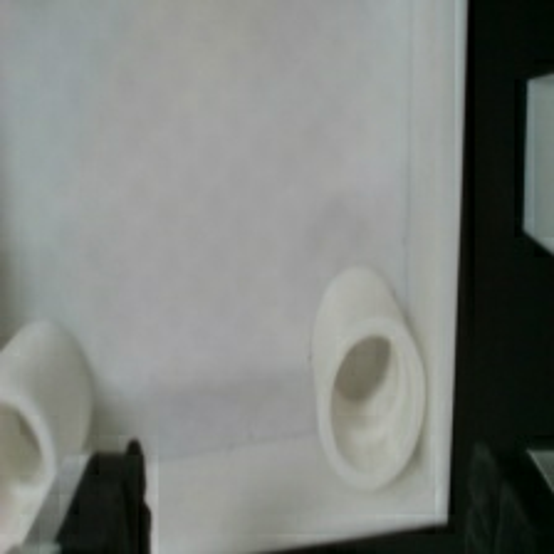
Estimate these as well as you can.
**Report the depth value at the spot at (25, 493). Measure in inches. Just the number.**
5.1

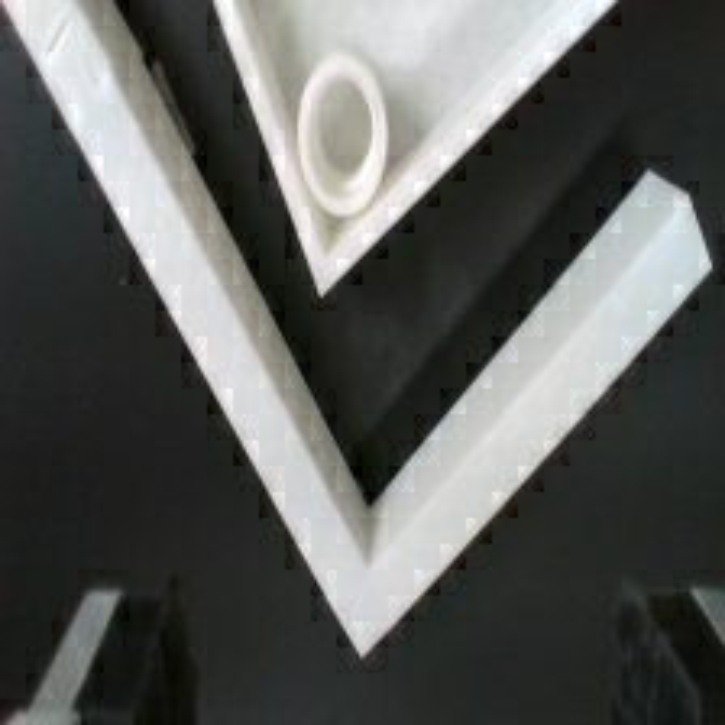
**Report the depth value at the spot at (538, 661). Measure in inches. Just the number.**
10.5

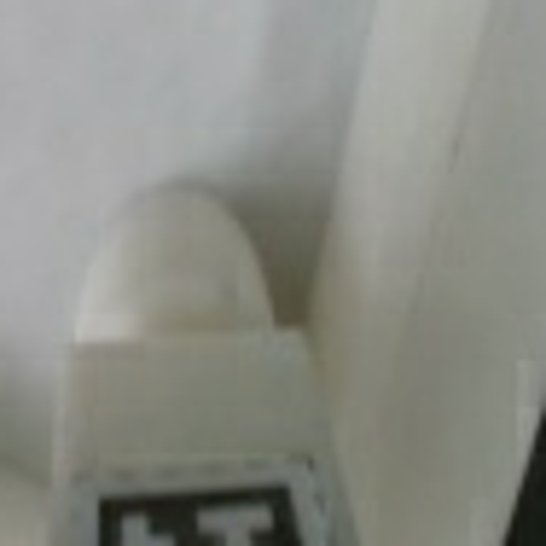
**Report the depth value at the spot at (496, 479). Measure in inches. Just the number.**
5.2

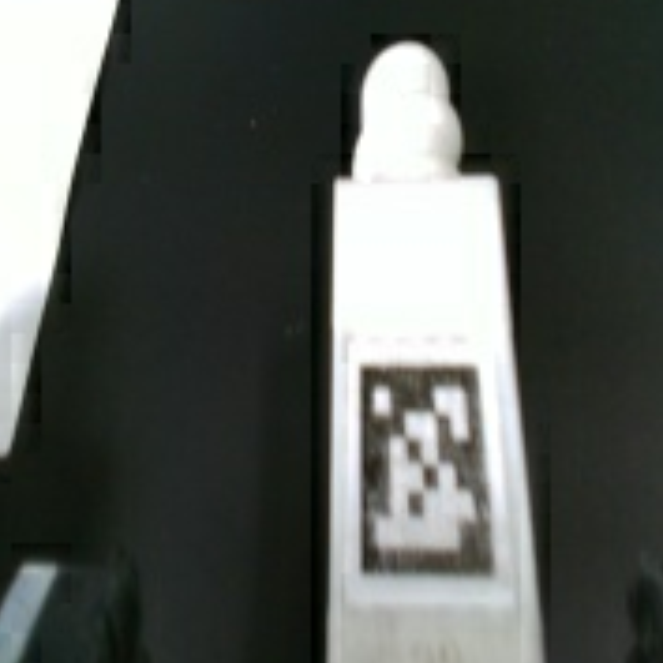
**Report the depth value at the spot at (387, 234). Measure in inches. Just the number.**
4.0

